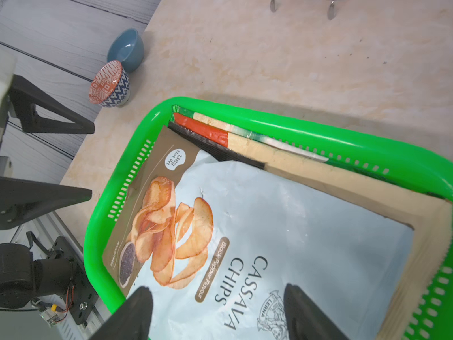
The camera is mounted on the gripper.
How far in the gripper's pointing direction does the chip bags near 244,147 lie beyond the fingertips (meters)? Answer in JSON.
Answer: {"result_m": 0.135}
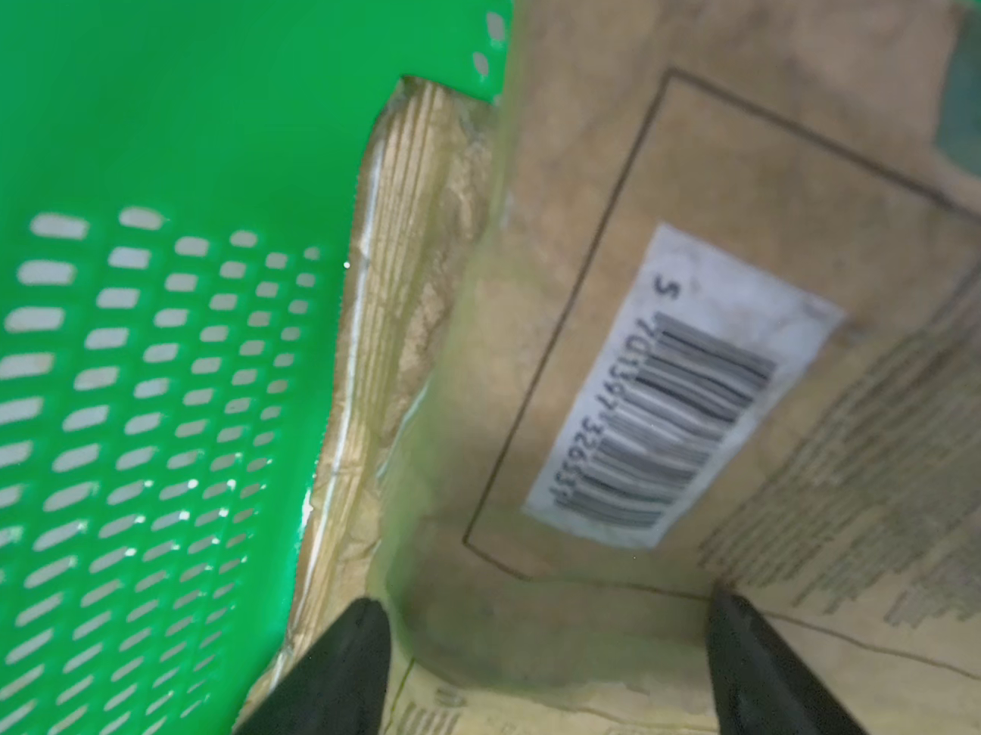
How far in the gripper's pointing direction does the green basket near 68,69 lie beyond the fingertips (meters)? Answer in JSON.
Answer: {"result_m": 0.011}
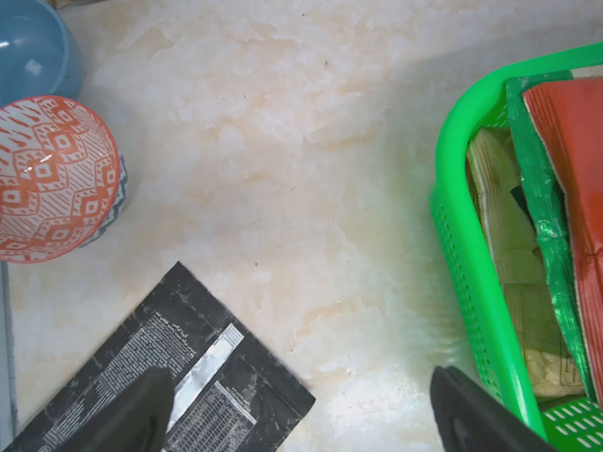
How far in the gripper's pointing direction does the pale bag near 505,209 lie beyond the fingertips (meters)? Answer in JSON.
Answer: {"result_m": 0.118}
